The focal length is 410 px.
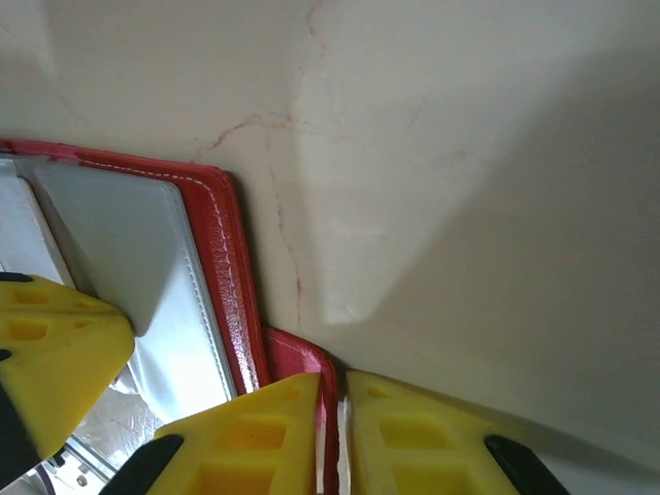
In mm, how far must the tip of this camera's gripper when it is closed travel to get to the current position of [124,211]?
67

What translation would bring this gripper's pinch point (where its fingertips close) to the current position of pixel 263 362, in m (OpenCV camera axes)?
(-0.017, -0.005, 0.006)

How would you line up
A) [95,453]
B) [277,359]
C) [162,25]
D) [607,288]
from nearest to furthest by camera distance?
[607,288]
[162,25]
[277,359]
[95,453]

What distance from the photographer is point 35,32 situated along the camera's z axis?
99 mm

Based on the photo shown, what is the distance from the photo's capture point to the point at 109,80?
0.299 ft

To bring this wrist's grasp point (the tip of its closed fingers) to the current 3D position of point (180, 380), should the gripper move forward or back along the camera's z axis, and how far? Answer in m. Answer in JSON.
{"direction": "forward", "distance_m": 0.034}

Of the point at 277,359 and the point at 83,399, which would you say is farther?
the point at 83,399

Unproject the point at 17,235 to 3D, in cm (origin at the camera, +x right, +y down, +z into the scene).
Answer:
(-11.3, -0.4, 14.6)

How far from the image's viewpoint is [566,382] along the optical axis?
0.200 ft

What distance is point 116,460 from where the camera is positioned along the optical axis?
0.27 m

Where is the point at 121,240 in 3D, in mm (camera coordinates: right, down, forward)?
(-55, -2, 107)

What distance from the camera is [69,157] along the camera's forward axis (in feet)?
0.36

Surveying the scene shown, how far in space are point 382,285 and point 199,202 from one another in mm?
41

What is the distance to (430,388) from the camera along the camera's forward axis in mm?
77

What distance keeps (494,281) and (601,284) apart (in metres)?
0.01

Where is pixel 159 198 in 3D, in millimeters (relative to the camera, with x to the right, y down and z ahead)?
(-37, -11, 88)

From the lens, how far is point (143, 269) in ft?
0.35

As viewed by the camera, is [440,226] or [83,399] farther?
[83,399]

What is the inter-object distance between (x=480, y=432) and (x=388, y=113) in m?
0.05

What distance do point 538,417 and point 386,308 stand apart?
31 mm

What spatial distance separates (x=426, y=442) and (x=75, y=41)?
0.11 metres

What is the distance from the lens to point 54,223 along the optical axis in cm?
12.8

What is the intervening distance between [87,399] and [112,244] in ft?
0.16

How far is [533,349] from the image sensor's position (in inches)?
2.42

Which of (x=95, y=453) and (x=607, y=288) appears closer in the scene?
(x=607, y=288)

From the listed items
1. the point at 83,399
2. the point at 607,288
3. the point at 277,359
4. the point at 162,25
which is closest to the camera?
the point at 607,288

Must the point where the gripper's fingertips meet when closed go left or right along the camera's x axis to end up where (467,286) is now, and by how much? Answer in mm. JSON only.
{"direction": "right", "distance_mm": 20}
